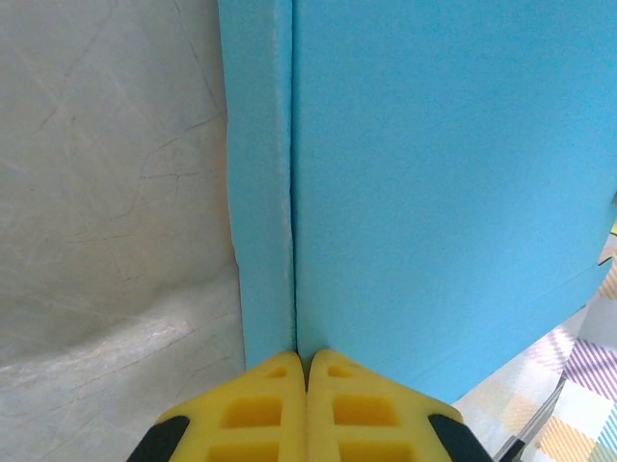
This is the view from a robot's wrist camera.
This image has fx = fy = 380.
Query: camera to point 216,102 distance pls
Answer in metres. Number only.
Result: 0.089
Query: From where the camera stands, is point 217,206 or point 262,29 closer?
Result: point 262,29
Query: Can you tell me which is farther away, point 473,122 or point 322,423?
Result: point 473,122
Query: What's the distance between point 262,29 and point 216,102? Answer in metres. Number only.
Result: 0.027
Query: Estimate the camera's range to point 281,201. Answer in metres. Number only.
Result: 0.075
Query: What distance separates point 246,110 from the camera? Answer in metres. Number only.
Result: 0.078
